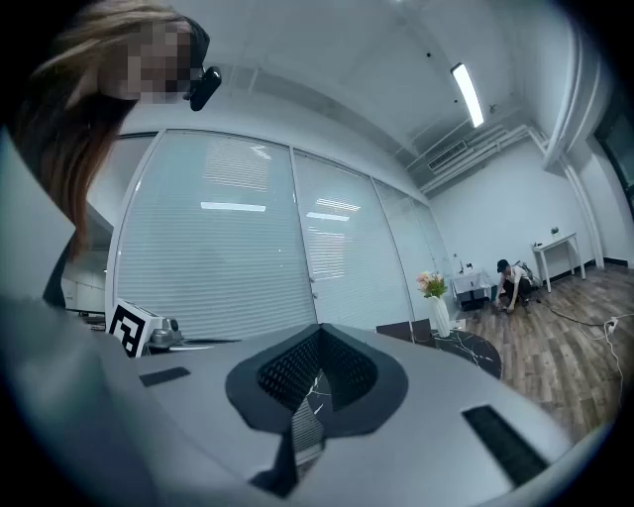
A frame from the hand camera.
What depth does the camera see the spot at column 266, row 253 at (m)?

0.828 meters

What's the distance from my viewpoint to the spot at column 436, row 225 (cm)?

277.9 centimeters

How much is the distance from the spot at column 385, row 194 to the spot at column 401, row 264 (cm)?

96.8 centimeters

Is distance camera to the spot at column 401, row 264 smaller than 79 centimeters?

no

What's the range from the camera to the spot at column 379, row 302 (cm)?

116.3 centimeters

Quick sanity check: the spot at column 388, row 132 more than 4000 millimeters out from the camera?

no

